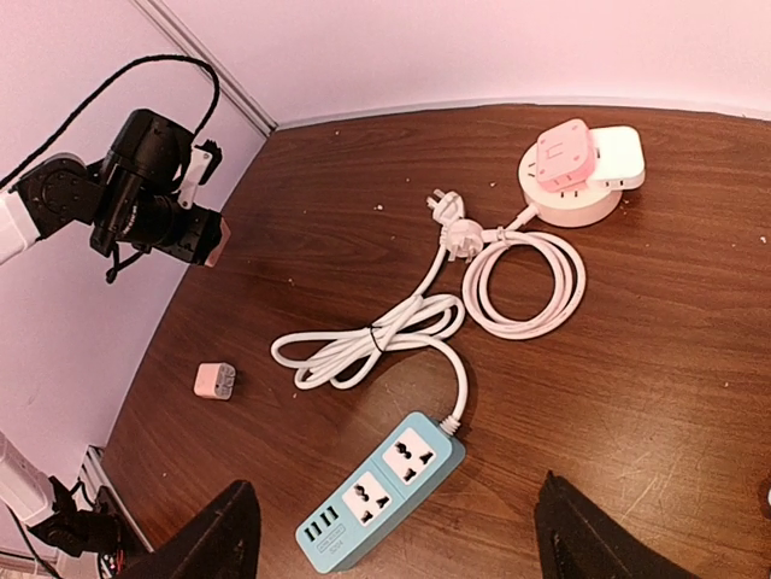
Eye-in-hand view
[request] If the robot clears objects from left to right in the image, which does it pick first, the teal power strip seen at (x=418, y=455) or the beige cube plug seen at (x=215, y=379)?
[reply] the beige cube plug
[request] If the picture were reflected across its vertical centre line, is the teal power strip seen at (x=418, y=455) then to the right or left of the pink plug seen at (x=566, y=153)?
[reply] right
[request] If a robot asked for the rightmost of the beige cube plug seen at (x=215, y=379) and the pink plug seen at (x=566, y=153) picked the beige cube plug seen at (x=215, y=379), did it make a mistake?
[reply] yes
